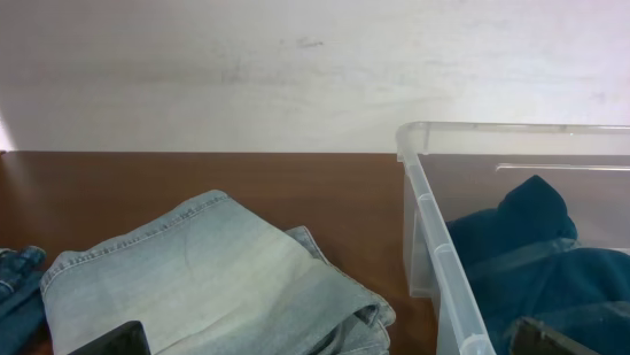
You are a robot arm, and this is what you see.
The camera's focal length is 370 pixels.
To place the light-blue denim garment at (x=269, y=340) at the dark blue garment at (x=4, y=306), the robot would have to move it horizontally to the left in the image.
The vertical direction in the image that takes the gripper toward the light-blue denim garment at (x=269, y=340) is down.
